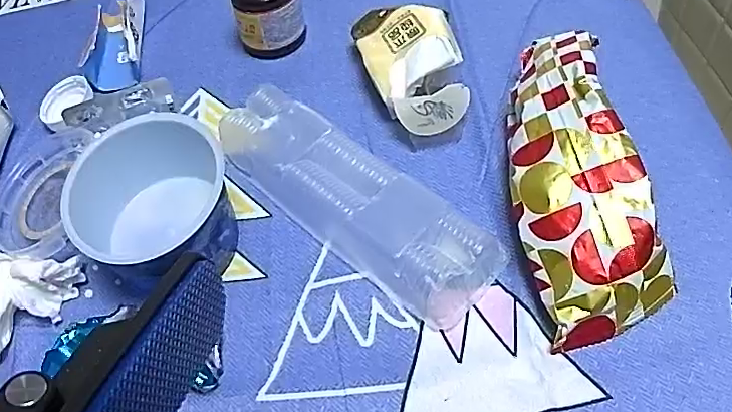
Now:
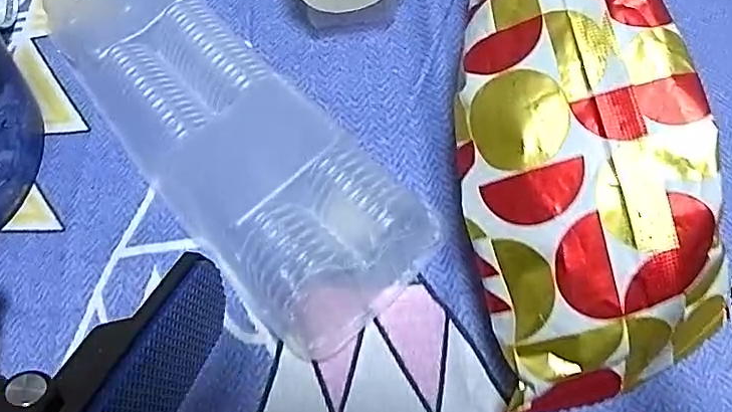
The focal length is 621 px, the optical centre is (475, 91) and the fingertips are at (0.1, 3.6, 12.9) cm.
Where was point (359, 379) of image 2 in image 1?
[469, 338]
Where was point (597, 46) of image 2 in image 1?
[584, 145]
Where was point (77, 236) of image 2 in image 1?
[277, 279]
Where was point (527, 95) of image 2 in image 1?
[549, 175]
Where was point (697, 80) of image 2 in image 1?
[638, 158]
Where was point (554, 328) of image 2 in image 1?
[574, 292]
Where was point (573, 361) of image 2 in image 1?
[585, 309]
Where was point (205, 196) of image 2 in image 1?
[372, 245]
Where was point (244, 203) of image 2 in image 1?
[397, 246]
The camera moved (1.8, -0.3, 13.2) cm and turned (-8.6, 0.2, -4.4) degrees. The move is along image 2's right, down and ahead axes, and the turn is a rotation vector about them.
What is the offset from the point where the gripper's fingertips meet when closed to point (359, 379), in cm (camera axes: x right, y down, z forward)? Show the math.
In image 1: (469, 338)
Lens distortion: significant, but it mostly cancels in the depth
Corrected for the turn = (469, 338) rotated by (8.6, -0.2, 4.4) degrees = (453, 234)
Shift in y = 234 - 379 = -145 px
Pixels from centre = 234 - 91 = 143 px
Depth = (focal length · move down - pixels from centre · move ahead) / shift = (621 · (-0.3) - 143 · 13.2) / (-145) = (-186.3 - 1887.6) / (-145) = -2073.9 / (-145) = 14.3 cm
Right of the camera ≈ -2.9 cm
Down from the camera ≈ 7.3 cm
From the fingertips = (right, down, depth) - fingertips = (-2.9, 7.3, 14.3) - (0.1, 3.6, 12.9) = (-3.0, 3.7, 1.4) cm
Between the fingers? no
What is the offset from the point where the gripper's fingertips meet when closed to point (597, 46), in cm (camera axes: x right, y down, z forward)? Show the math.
In image 1: (584, 145)
Lens distortion: too large to triangulate
Depth by eye ≈ 14.4 cm
Right of the camera = (x - centre x) · depth / focal length = (597 - 475) · 14.4 / 621 = 2.8 cm
Down from the camera = (y - centre y) · depth / focal length = (46 - 91) · 14.4 / 621 = -1.0 cm
From the fingertips = (right, down, depth) - fingertips = (2.8, -1.0, 14.4) - (0.1, 3.6, 12.9) = (2.7, -4.6, 1.5) cm
Between the fingers? no
